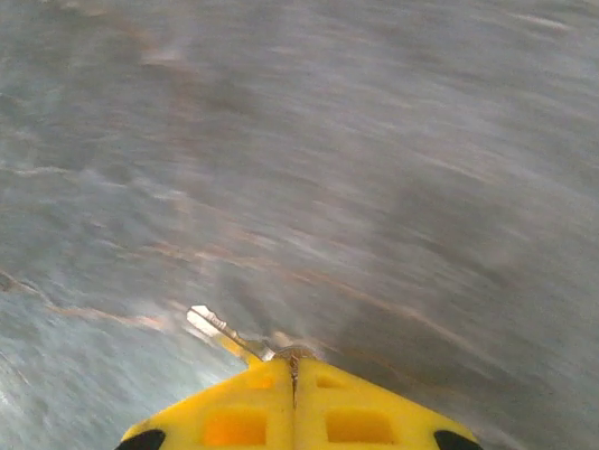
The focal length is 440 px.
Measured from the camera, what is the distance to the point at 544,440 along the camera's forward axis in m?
0.087

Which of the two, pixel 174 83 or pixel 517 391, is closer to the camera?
pixel 517 391

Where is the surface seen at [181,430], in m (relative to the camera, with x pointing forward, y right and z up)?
(0.065, -0.017, -0.030)

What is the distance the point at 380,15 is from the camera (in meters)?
0.098

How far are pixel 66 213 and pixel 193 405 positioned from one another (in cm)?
7.6

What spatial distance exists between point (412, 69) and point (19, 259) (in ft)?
0.387

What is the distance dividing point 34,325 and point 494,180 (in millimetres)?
126

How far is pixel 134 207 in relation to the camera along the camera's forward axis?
114mm

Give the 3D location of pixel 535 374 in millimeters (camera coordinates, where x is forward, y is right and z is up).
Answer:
(88, 47, -30)

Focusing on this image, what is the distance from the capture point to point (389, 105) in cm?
9.7

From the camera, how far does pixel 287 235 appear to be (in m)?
0.103

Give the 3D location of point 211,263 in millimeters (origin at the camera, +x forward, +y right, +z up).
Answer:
(108, -22, -9)

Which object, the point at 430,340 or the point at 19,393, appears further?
the point at 19,393

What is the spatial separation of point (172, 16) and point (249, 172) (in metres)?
0.047

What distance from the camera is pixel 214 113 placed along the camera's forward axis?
109 mm

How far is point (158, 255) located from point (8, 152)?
59 mm

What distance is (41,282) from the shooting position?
0.122 metres

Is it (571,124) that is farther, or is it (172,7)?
(172,7)

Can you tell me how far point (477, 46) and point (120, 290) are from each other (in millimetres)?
104

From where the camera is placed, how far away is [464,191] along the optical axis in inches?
3.63

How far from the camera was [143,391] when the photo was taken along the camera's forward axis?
0.369ft
